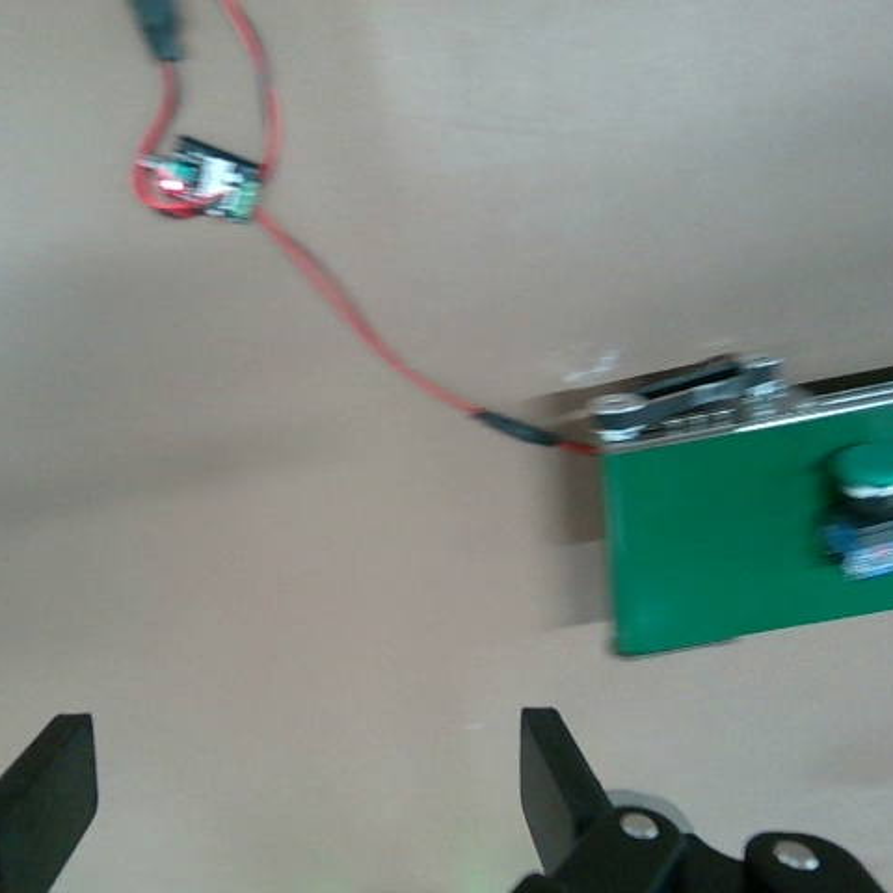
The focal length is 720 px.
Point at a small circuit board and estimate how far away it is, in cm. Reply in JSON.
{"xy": [205, 175], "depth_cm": 40.9}
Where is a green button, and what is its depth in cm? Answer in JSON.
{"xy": [869, 464], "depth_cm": 42.6}
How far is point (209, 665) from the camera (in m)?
0.548
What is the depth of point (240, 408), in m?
0.472
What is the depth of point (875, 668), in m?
0.579
